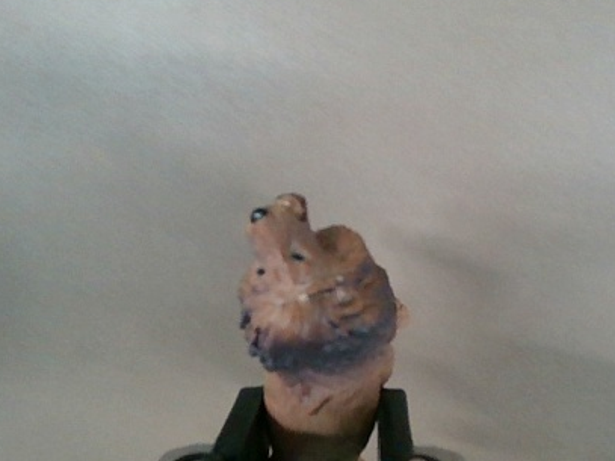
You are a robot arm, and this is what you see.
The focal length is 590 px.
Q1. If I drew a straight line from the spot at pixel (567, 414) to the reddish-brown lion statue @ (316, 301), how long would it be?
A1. 6.8 inches

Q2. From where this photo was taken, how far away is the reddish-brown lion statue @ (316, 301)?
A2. 4.2 inches

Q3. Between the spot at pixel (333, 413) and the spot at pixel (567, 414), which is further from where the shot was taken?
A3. The spot at pixel (567, 414)

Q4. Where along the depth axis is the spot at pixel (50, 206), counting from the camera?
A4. 10.6 inches

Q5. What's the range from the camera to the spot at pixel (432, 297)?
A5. 9.2 inches

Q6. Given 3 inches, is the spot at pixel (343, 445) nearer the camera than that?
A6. No

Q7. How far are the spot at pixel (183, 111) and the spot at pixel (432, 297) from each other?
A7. 5.0 inches

